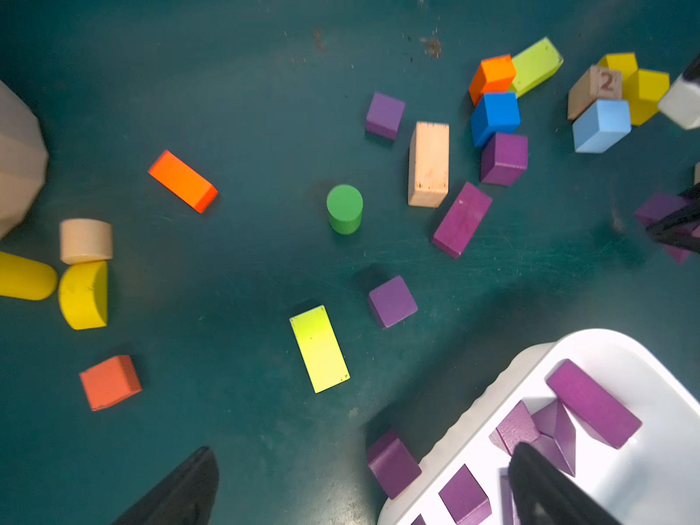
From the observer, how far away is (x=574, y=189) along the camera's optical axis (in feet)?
0.921

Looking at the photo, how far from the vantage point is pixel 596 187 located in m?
0.282

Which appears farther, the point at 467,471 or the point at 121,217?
the point at 121,217

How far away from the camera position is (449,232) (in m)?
0.255

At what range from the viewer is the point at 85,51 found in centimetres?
30.2

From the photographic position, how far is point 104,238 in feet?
0.841

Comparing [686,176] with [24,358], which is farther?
[686,176]

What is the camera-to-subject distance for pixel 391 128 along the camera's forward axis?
0.897ft

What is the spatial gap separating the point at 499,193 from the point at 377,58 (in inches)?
6.86

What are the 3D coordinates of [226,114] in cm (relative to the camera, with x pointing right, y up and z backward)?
(-11.5, 12.8, -29.1)

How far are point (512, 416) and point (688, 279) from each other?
22.6 centimetres

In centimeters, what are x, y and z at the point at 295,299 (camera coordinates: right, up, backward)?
(-4.6, -3.2, -25.5)

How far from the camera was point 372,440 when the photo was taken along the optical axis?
23.1cm

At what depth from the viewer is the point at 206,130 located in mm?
287

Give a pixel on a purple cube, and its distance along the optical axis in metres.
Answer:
(390, 464), 0.203 metres

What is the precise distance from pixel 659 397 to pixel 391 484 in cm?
19.9

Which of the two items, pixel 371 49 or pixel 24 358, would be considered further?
pixel 371 49

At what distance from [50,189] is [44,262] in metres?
0.061
